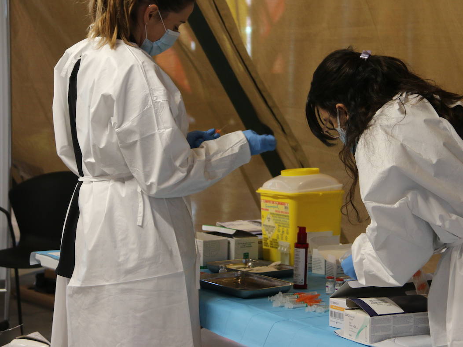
When the blue surgical mask at (161, 41) and the white cardboard box at (237, 242) are compared by camera distance, the farther is the white cardboard box.
In camera coordinates, the yellow sharps container at (297, 209) has a depth of 10.1 ft.
The metal instrument tray at (243, 283) lies at roughly 9.3 ft from the camera.
Of the spot at (452, 66) and the red-capped bottle at (300, 259), the one nearer the lens is the red-capped bottle at (300, 259).
The spot at (433, 191) lies at roughly 7.3 ft from the camera.
Measured point to point, the yellow sharps container at (297, 209) and the red-capped bottle at (300, 259) are 1.0 ft apart.
